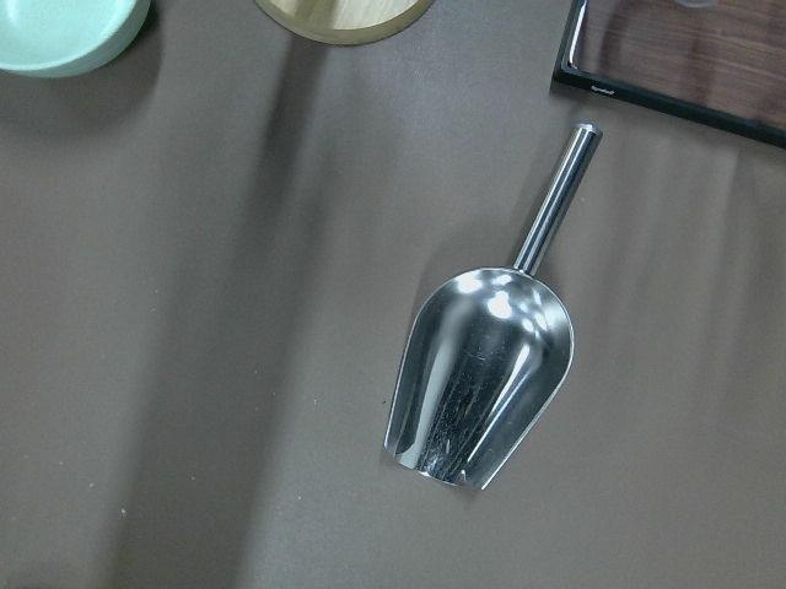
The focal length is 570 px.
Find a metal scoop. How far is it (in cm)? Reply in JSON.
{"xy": [489, 346], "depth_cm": 35.4}
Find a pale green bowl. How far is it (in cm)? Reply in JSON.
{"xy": [50, 37], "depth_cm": 35.9}
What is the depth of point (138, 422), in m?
0.368
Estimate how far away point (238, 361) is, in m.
0.372
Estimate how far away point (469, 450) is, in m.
0.359
